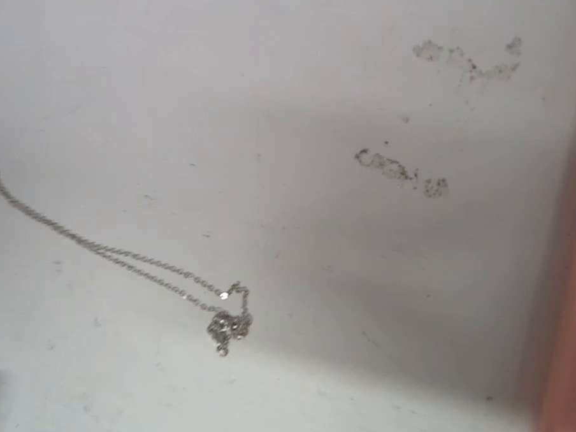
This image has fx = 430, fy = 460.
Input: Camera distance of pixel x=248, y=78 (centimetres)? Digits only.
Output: 20.5
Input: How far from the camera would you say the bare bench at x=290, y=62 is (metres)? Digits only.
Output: 0.205
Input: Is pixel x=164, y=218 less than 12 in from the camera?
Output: Yes
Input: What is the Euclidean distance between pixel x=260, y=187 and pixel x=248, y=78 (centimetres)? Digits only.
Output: 5.0
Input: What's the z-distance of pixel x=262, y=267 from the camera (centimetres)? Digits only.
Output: 18.4
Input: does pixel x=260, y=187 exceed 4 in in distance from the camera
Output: Yes
